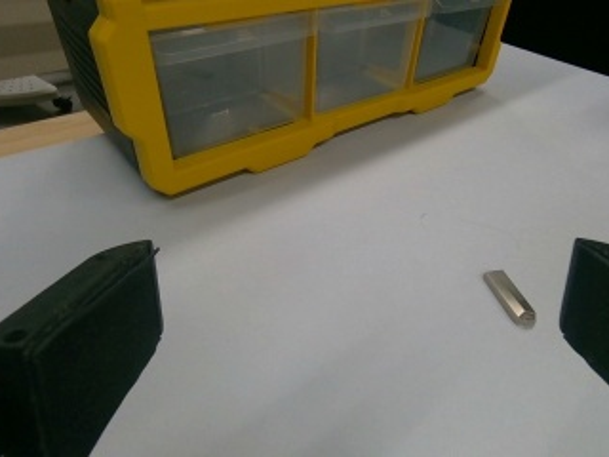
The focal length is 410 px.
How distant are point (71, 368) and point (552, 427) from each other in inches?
7.63

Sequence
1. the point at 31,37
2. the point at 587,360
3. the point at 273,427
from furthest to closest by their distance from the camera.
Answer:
the point at 31,37 > the point at 273,427 > the point at 587,360

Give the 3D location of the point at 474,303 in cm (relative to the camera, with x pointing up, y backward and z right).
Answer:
(-4.2, -22.7, 9.5)

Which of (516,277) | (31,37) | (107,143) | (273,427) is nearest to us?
(273,427)

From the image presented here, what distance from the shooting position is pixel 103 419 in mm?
70

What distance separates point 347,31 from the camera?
0.310 meters

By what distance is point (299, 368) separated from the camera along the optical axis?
19.3 centimetres

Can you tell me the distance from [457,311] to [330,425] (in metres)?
0.095

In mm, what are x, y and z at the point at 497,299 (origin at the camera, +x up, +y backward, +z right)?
(-40, -229, 109)

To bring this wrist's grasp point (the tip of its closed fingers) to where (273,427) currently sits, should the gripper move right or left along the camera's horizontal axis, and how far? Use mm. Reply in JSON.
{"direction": "left", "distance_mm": 26}

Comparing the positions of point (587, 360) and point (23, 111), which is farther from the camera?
point (23, 111)

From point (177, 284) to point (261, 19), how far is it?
168 millimetres

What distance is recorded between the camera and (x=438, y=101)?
418mm

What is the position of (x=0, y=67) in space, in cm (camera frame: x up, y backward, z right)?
(42.5, -110.6, -80.0)

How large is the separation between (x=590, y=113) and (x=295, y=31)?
35.3 centimetres

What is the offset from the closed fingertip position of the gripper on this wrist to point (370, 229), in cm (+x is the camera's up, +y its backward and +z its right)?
(0.7, -15.8, 3.0)

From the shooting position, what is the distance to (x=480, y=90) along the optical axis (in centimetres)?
46.4

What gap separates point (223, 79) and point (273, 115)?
0.052 meters

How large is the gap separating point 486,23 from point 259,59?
11.10 inches

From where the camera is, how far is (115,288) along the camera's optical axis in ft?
0.241

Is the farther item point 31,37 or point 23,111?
point 23,111

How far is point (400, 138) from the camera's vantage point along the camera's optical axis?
1.210 feet

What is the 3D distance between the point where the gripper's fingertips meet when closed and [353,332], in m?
0.107

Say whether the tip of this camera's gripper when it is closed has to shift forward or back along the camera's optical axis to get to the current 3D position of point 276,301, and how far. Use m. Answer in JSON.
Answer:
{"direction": "forward", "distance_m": 0.109}

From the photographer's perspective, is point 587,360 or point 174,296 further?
point 174,296

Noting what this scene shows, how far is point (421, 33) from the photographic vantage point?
0.357 meters

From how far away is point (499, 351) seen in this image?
203mm
